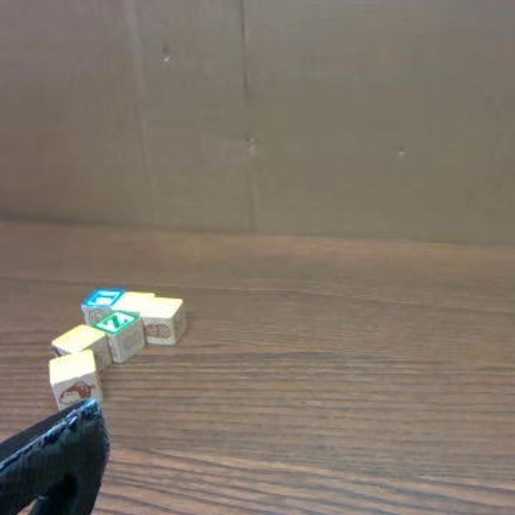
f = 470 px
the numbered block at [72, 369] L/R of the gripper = Left.
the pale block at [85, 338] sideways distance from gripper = 19.8 centimeters left.
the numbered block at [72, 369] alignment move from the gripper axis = 18.8 centimeters left / 14.5 centimeters down.
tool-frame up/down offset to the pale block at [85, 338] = 14.4 centimeters down.
